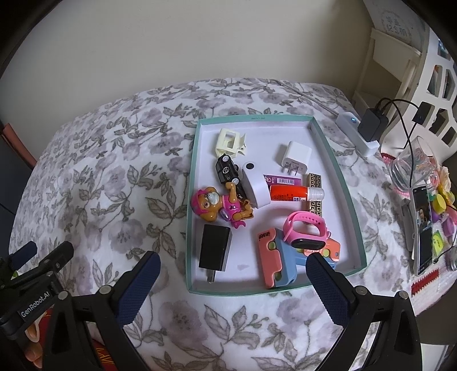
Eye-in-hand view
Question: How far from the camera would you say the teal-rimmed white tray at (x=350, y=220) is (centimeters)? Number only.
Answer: 21.4

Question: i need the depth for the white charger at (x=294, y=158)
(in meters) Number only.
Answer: 0.252

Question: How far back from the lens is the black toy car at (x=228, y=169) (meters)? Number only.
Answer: 0.244

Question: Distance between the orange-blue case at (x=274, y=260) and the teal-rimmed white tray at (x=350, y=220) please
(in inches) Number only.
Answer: 5.3

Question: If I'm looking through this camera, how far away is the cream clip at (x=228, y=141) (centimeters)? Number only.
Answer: 27.8

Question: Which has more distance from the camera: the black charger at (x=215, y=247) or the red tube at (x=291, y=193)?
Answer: red tube

